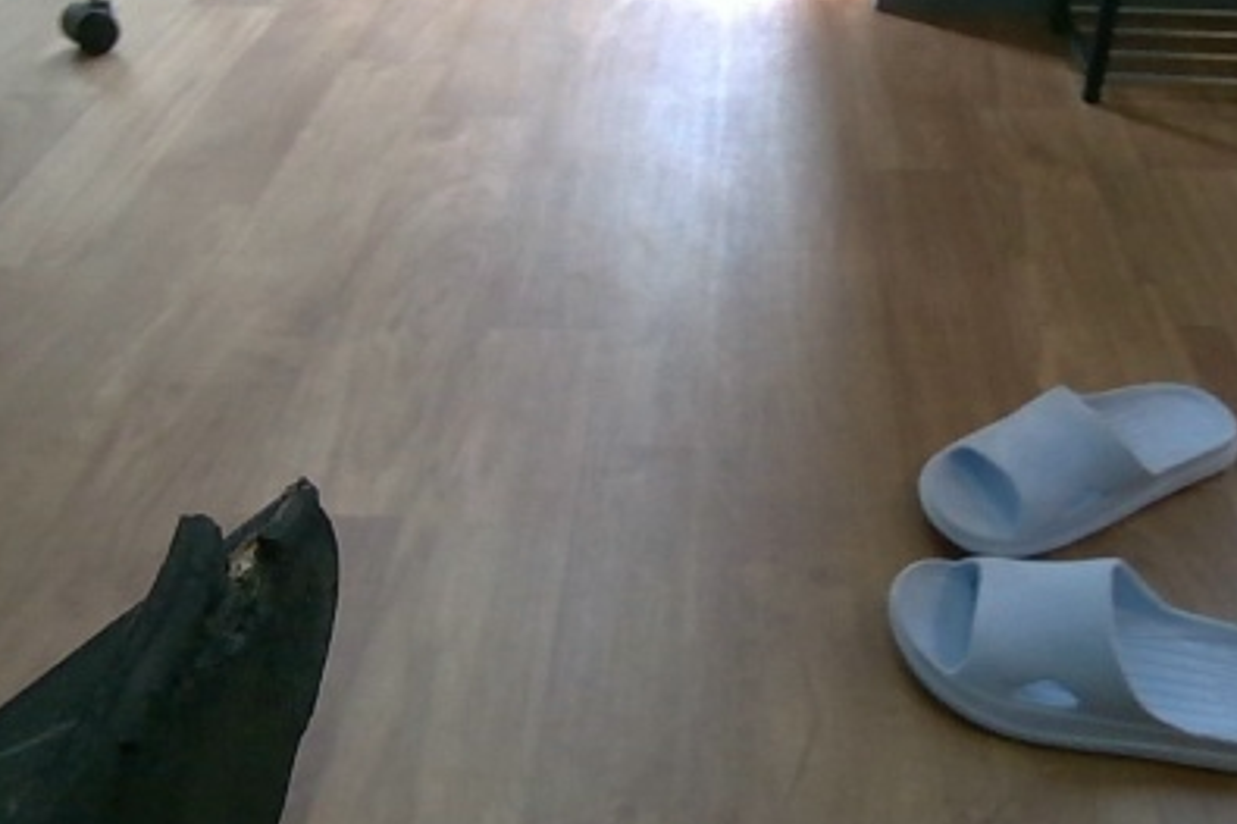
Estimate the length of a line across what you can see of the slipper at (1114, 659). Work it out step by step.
Actual size ~ 10.1 cm
Edge pixels: (1102, 750), (1128, 567)
Apparent size = sqrt((1128 - 1102)**2 + (750 - 567)**2) = 185 px
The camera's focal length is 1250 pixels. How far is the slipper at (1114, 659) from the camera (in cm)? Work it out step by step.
Depth = focal length * actual size / apparent size = 1250 * 10.1 / 185 = 68.2 cm
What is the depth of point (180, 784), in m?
0.076
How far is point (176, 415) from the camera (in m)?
0.859
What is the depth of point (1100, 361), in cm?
90.7
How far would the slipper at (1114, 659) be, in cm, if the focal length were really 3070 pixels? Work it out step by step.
Depth = focal length * actual size / apparent size = 3070 * 10.1 / 185 = 167.6 cm
